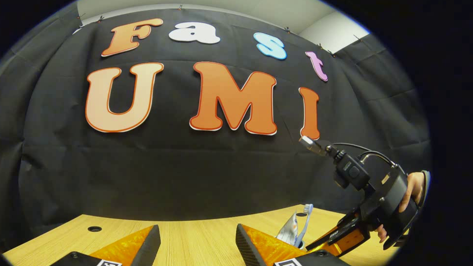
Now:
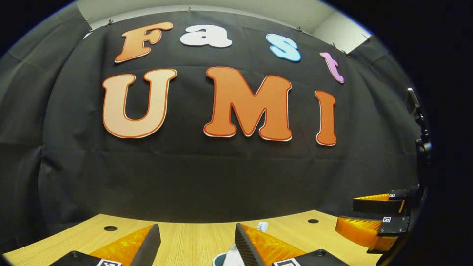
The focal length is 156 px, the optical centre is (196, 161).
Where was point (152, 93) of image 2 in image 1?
[138, 86]
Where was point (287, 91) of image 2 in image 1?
[272, 87]
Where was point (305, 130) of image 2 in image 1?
[289, 124]
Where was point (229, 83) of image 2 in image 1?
[215, 78]
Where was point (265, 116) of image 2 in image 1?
[250, 110]
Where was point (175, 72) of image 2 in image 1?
[162, 66]
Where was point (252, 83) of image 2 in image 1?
[238, 78]
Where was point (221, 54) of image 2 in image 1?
[208, 50]
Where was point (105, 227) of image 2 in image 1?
[88, 228]
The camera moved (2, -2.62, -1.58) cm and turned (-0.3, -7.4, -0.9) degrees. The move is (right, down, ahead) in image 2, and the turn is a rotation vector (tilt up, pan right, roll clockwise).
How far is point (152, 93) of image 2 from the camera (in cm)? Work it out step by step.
Same point in image 1: (138, 86)
Lens distortion: too large to triangulate
Estimated depth ≈ 52.2 cm
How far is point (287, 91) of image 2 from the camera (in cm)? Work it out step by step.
Same point in image 1: (272, 87)
Lens distortion: too large to triangulate
Estimated depth ≈ 53.6 cm
